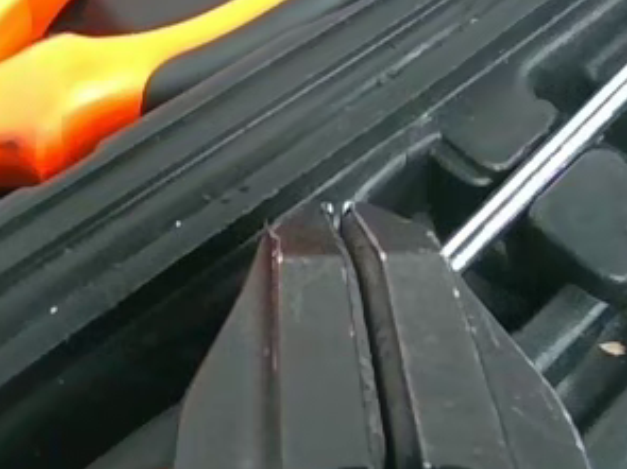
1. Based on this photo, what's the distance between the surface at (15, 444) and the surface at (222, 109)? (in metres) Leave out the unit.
0.048
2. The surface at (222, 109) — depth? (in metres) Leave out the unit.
0.111
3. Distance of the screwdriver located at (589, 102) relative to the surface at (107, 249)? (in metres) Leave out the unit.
0.078
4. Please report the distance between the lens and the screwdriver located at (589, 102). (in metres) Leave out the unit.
0.132
